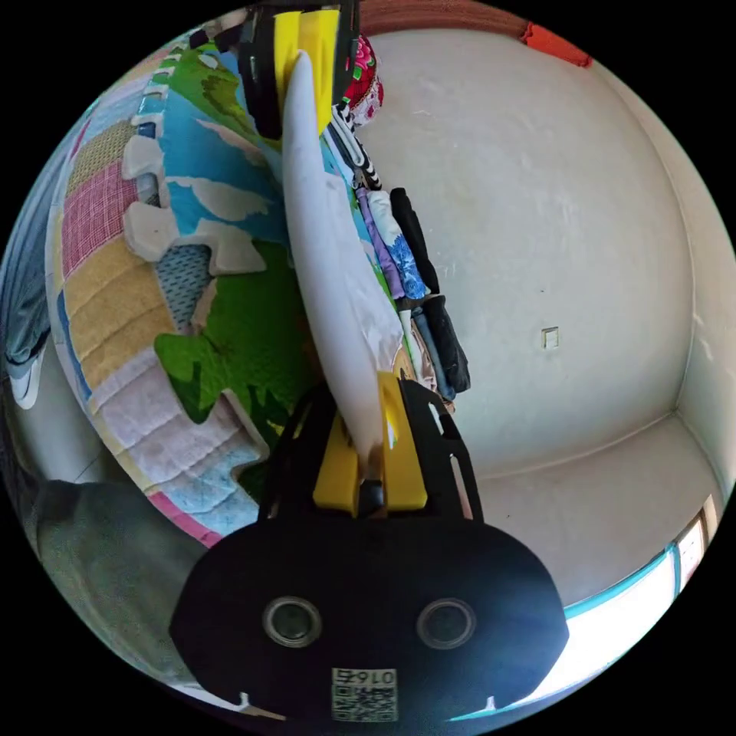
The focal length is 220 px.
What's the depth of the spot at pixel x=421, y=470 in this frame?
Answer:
0.067 metres
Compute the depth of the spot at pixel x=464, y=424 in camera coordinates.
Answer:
1.347 metres
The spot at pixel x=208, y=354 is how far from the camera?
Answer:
0.095 metres
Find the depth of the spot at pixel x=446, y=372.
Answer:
0.737 metres
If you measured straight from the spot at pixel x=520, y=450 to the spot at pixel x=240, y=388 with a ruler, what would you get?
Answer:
1.843 metres
